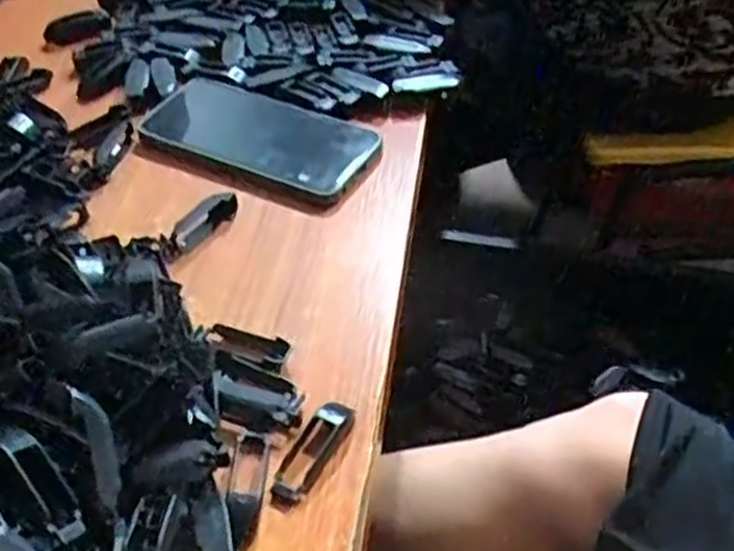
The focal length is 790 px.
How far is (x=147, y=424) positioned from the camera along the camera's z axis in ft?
1.133

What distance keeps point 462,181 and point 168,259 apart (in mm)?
784

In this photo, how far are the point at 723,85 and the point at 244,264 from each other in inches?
24.40

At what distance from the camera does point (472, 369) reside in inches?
33.24

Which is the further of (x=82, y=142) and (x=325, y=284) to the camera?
(x=82, y=142)

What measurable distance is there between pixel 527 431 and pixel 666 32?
1.585 feet

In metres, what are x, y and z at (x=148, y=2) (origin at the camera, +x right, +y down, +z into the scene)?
(-0.192, -0.240, 0.691)

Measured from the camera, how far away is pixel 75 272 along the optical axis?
0.394 metres

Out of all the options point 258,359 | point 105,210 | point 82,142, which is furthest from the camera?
point 82,142

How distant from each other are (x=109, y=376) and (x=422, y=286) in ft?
1.848

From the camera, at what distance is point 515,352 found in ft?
2.819

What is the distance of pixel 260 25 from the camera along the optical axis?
0.646 m

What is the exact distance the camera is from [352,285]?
46.2cm

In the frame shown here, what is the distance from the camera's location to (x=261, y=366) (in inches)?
16.00

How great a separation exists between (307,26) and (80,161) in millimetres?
222

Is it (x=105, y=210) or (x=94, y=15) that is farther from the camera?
(x=94, y=15)

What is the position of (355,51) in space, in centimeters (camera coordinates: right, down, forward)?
(-0.9, -17.5, 61.4)

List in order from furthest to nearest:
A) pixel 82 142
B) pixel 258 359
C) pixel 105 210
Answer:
pixel 82 142 → pixel 105 210 → pixel 258 359

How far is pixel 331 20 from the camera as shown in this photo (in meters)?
0.646

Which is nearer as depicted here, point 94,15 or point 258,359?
point 258,359

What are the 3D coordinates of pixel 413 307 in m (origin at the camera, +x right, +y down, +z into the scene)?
(0.051, 0.035, 0.872)

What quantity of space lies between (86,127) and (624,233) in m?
0.611

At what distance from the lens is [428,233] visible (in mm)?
898
